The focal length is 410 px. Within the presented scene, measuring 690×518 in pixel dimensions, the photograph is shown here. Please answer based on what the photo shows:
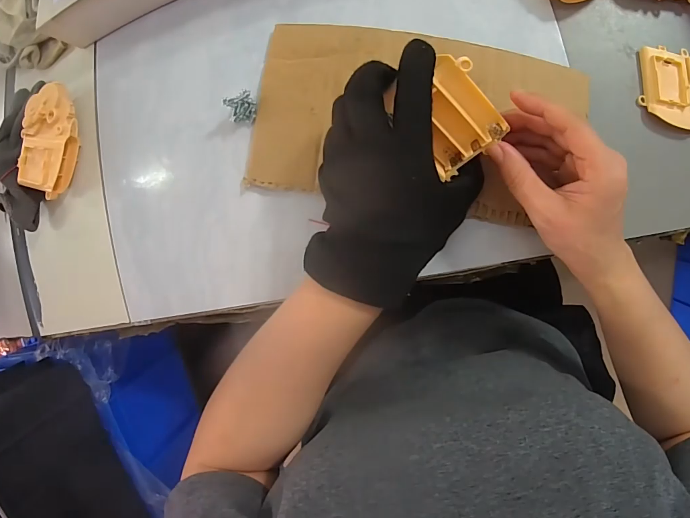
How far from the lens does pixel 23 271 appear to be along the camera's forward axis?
1.137 feet

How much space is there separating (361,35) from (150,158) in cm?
19.4

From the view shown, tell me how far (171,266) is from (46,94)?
0.673ft

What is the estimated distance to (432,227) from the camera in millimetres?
242

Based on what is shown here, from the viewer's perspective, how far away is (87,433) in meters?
0.49

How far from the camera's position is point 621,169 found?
0.19m

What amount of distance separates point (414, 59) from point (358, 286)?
13.9cm

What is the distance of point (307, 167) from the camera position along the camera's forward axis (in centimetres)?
28.6

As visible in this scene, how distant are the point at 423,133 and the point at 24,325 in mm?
449

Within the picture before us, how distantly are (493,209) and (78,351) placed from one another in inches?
20.25

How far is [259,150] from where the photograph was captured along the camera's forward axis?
0.29 m

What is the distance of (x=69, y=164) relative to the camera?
0.31 metres

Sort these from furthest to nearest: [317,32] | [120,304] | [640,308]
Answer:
[120,304]
[317,32]
[640,308]

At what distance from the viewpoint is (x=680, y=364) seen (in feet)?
0.72

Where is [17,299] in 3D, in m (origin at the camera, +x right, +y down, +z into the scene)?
(-0.369, 0.040, 0.351)

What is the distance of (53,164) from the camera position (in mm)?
290

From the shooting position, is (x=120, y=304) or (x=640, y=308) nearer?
(x=640, y=308)

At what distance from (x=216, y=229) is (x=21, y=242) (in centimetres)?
25.4

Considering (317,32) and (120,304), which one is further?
(120,304)

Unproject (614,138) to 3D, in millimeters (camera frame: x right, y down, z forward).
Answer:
(208, -97, 261)

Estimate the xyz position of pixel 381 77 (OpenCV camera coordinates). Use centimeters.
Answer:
(1.9, -10.1, 21.4)

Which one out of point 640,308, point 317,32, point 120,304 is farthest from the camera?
point 120,304
